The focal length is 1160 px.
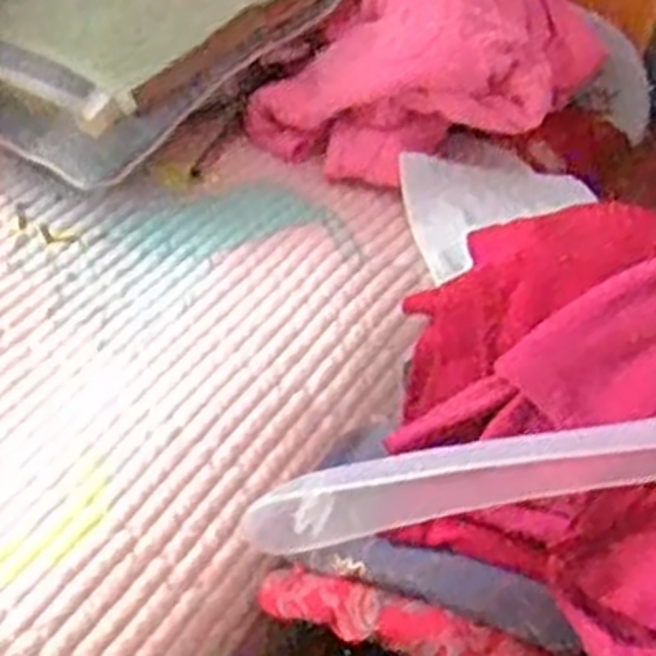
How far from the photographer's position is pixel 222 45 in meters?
0.736

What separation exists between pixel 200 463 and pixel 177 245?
0.176 m

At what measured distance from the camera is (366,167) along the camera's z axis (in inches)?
29.61

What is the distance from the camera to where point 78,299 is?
2.104ft

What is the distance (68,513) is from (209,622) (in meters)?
0.082

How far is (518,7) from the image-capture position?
0.786m

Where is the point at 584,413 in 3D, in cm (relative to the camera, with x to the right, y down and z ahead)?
(9.7, 3.3, 45.0)

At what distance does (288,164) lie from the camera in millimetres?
763

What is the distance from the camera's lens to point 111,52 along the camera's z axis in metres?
0.699

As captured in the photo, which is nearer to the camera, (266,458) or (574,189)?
(266,458)

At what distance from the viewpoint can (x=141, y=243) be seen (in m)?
0.683

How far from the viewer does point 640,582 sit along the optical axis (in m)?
0.419

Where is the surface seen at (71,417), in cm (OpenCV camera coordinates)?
(-12.8, 4.5, 57.0)

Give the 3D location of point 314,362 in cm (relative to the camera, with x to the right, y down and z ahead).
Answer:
(-0.7, 1.8, 61.5)

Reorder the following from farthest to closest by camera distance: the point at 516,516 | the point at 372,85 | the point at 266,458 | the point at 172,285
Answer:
1. the point at 372,85
2. the point at 172,285
3. the point at 266,458
4. the point at 516,516

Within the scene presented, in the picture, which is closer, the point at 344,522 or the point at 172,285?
the point at 344,522

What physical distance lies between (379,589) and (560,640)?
0.074 meters

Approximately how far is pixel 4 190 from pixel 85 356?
154 millimetres

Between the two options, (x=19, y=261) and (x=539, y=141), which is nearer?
(x=19, y=261)

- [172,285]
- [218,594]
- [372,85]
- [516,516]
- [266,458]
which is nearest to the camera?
[516,516]

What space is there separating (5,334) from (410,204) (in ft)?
0.870

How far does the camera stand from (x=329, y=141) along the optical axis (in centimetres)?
76.0

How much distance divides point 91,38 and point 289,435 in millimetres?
293
